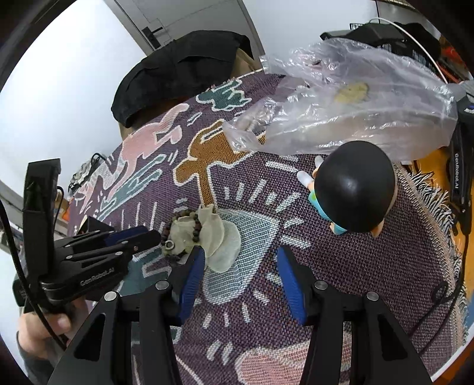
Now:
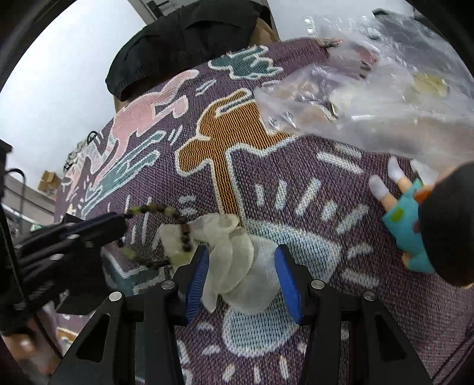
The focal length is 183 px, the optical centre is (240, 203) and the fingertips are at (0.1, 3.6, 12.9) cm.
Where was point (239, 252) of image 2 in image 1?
[215, 232]
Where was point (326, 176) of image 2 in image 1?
[270, 177]
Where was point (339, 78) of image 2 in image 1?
[283, 105]
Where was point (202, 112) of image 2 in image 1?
[192, 139]
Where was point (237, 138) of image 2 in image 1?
[214, 157]
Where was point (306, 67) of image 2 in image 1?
[261, 100]
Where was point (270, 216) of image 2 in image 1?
[232, 206]
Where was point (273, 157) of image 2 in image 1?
[236, 168]
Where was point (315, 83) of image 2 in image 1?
[266, 111]
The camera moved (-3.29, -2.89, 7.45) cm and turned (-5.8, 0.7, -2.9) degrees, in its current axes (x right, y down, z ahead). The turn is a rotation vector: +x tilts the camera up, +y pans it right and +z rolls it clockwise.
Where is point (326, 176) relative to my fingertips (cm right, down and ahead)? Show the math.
Match in image 1: (270, 177)
Lens distortion: too large to triangulate
Depth: about 13.2 cm
Right of the camera: about 6.8 cm
Down from the camera: about -2.2 cm
Offset = (right, down, depth) - fingertips = (6.8, -2.2, 13.2) - (0.1, 3.6, 12.9) = (6.7, -5.8, 0.3) cm
Between the fingers? no
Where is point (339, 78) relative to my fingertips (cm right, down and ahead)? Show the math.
Match in image 1: (283, 105)
Lens distortion: too large to triangulate
Depth: about 12.2 cm
Right of the camera: about 9.4 cm
Down from the camera: about -11.8 cm
Offset = (right, down, depth) - fingertips = (9.4, -11.8, 12.2) - (0.1, 3.6, 12.9) = (9.3, -15.4, -0.7) cm
Between the fingers? no
